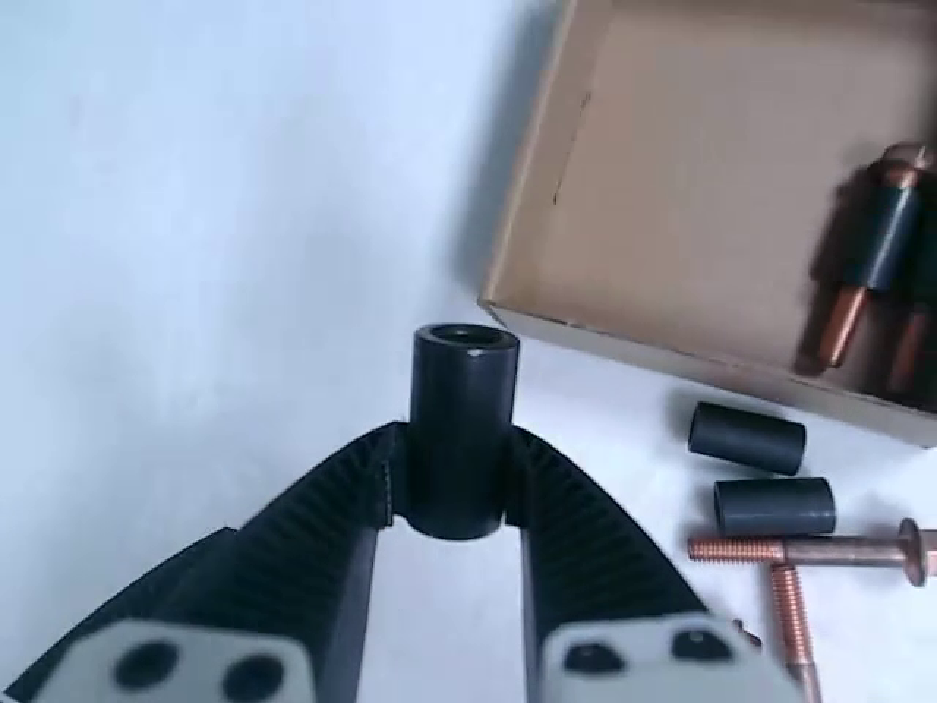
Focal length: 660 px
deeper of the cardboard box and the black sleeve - the cardboard box
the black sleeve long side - 4 cm
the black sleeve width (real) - 2 cm
